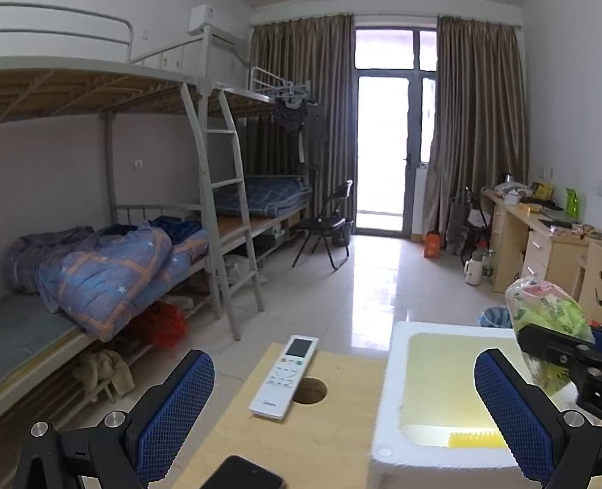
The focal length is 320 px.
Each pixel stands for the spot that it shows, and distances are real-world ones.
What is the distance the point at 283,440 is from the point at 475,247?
274.7cm

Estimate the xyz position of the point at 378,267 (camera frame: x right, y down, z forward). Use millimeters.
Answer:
(665, 201, 2675)

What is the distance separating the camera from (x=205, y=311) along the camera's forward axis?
1.988 m

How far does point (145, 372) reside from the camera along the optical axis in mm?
1371

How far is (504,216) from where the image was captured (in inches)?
77.71

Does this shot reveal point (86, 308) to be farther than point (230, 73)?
No

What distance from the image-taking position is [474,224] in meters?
2.483

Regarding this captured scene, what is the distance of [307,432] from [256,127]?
3.688m

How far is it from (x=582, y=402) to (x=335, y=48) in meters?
3.696

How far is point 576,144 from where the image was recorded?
1562mm

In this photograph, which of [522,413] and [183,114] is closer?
[522,413]

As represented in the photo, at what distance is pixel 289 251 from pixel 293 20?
2731 mm

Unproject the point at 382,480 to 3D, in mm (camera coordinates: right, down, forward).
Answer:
(45, 144, 149)

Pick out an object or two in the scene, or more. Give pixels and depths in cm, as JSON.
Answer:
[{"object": "wooden counter", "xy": [331, 462], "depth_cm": 28.8}, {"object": "yellow ridged sponge", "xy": [476, 440], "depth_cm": 24.8}, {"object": "white remote control", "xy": [285, 377], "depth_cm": 40.8}]

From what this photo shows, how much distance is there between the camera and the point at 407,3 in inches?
103.43

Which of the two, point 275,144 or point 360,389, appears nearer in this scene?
point 360,389

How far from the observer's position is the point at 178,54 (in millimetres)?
2377

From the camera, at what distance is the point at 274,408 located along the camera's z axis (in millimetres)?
354
